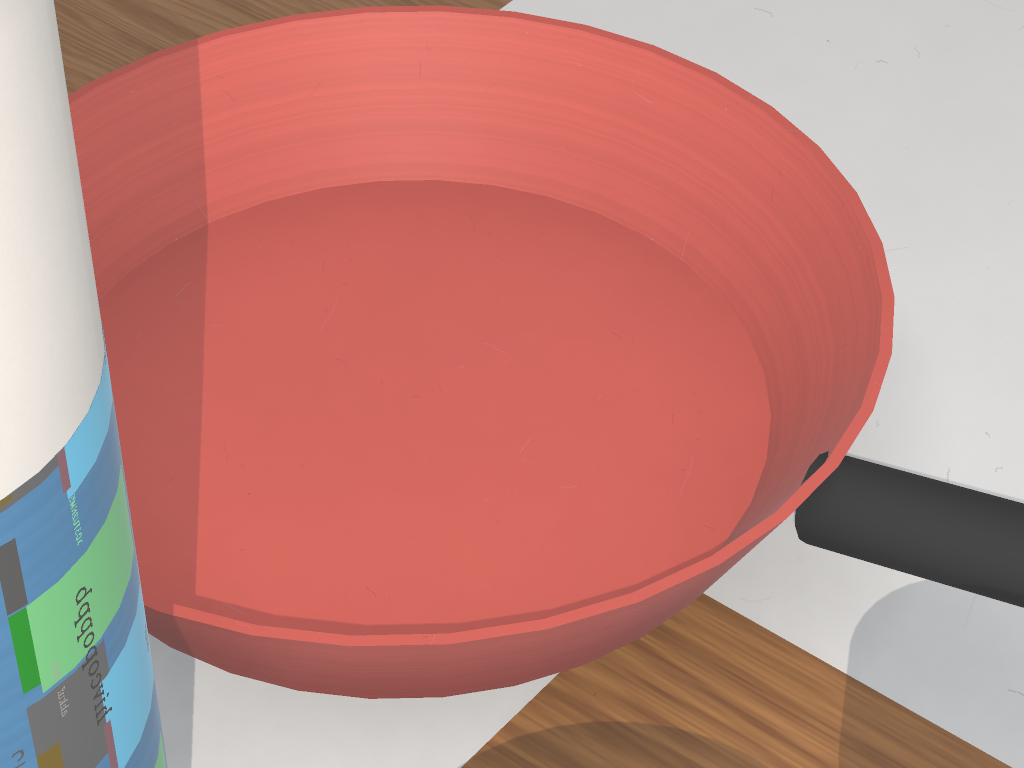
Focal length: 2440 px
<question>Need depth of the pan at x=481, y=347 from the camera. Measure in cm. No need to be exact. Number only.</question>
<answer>64</answer>
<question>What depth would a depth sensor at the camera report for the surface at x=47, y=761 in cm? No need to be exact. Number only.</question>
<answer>43</answer>
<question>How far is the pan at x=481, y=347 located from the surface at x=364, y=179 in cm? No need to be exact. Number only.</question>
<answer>8</answer>
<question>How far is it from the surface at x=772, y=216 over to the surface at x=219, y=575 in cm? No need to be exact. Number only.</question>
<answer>18</answer>
